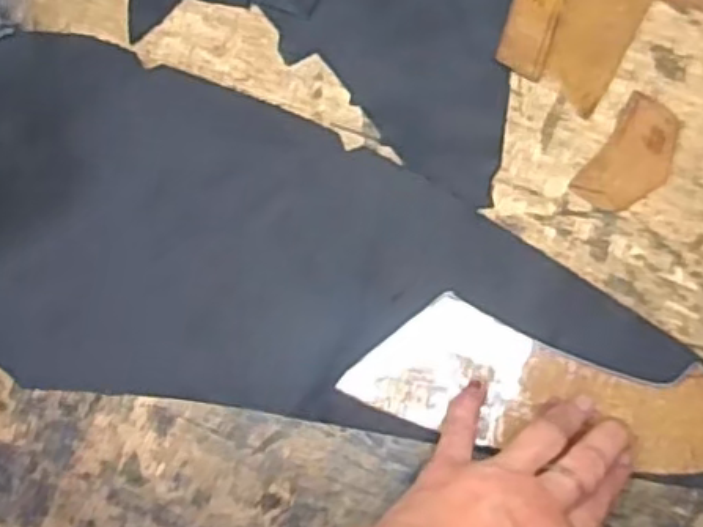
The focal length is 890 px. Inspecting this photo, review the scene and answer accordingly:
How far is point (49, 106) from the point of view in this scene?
428 mm

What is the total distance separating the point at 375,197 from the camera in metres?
0.440

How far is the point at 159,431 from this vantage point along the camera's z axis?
1.408 feet

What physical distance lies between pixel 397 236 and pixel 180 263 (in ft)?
0.354

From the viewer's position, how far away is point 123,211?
438 millimetres

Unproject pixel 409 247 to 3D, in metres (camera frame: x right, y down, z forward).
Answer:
(0.028, -0.008, 0.433)

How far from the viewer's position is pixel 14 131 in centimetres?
42.1

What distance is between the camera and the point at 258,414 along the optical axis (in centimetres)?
42.5

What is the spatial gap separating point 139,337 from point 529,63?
23.4cm

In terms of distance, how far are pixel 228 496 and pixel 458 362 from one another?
4.97 inches

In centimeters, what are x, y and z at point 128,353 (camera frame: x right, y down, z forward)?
(-10.9, 4.4, 43.3)

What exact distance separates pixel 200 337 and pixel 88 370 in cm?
5.6

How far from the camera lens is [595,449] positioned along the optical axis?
0.388 metres

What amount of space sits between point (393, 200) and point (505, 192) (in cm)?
5.4

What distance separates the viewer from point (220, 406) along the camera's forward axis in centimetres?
42.9

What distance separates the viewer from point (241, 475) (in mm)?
424

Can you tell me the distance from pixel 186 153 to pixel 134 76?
0.046 meters

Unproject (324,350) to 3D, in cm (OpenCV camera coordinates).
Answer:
(-1.3, 4.2, 43.0)
